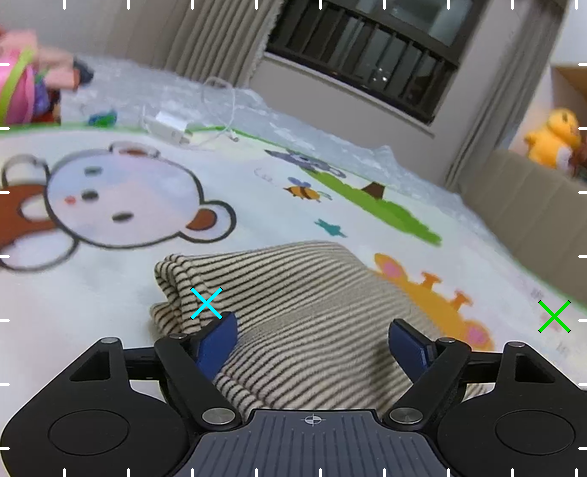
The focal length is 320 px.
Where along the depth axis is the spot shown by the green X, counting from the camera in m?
About 0.476 m.
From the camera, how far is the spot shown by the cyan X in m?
Roughly 0.140 m.
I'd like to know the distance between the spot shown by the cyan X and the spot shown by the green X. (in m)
Best guess: 0.677 m.
